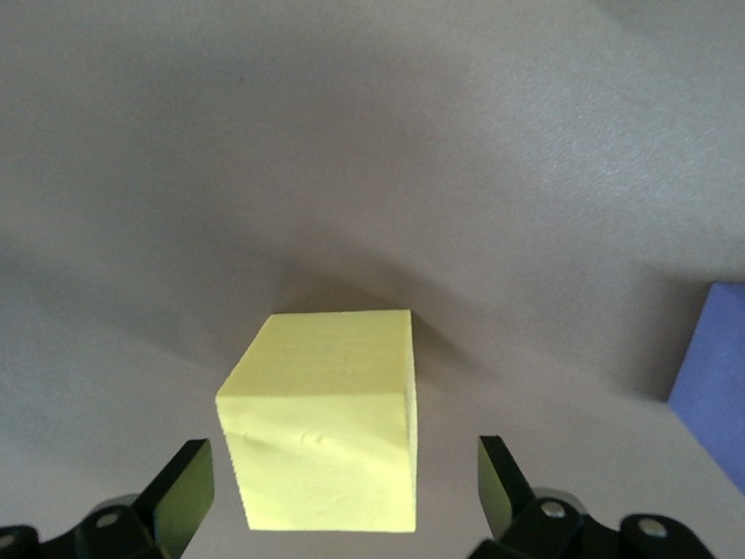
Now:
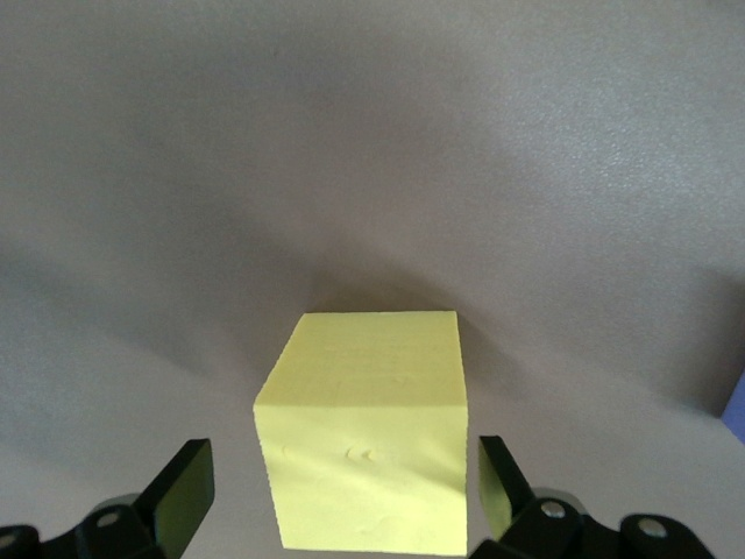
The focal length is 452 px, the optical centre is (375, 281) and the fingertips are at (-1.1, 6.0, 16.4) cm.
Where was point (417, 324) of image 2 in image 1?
[374, 321]
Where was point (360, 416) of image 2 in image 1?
[311, 404]
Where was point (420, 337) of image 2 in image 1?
[375, 332]
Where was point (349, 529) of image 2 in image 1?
[309, 510]
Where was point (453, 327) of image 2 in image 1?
[405, 325]
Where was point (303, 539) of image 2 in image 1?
[267, 521]
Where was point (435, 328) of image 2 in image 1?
[388, 326]
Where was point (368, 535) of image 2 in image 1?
[326, 515]
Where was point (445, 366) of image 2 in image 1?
[391, 359]
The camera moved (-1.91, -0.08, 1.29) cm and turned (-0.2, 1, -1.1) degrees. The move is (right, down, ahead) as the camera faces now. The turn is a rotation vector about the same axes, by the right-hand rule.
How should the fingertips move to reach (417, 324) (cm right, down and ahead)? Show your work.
Match in image 1: (374, 321)
Lens distortion: small
Without the rotation = (374, 321) rotated by (0.2, -1, 1.1) degrees = (365, 319)
Disparity in x = 365 - 417 = -52 px
Pixels from centre = 365 - 375 = -10 px
Depth = (focal length × move right - pixels from centre × move ahead) / disparity = (452 × (-1.91) - (-10) × 1.29) / (-52) = (-863.32 - (-12.9)) / (-52) = -850.42 / (-52) = 16.4 cm
Right of the camera = (x - centre x) × depth / focal length = (417 - 375) × 16.4 / 452 = 1.5 cm
Down from the camera = (y - centre y) × depth / focal length = (324 - 281) × 16.4 / 452 = 1.6 cm
From the fingertips = (right, down, depth) - fingertips = (1.5, 1.6, 16.4) - (-1.1, 6.0, 16.4) = (2.6, -4.4, 0.0) cm
Between the fingers? no
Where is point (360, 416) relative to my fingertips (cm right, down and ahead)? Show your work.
Match in image 1: (311, 404)
Lens distortion: small
Without the rotation = (311, 404) rotated by (0.2, -1, 1.1) degrees = (301, 401)
Disparity in x = 301 - 360 = -59 px
Pixels from centre = 301 - 375 = -74 px
Depth = (focal length × move right - pixels from centre × move ahead) / disparity = (452 × (-1.91) - (-74) × 1.29) / (-59) = (-863.32 - (-95.46)) / (-59) = -767.86 / (-59) = 13.0 cm
Right of the camera = (x - centre x) × depth / focal length = (360 - 375) × 13.0 / 452 = -0.4 cm
Down from the camera = (y - centre y) × depth / focal length = (416 - 281) × 13.0 / 452 = 3.9 cm
From the fingertips = (right, down, depth) - fingertips = (-0.4, 3.9, 13.0) - (-1.1, 6.0, 16.4) = (0.7, -2.1, -3.4) cm
Between the fingers? no
